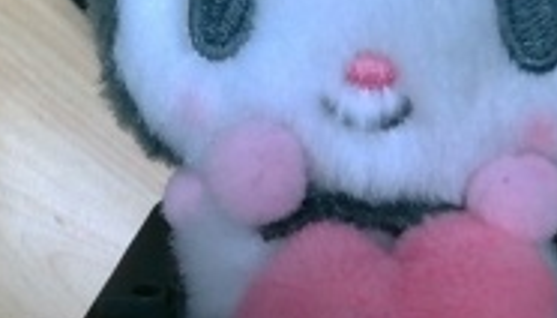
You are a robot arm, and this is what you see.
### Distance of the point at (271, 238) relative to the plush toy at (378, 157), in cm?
about 1.6 centimetres

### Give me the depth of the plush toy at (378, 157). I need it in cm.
about 7.4 centimetres

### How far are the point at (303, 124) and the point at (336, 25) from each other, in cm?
about 1.1 centimetres

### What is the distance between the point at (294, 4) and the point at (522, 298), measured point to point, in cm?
about 4.1 centimetres

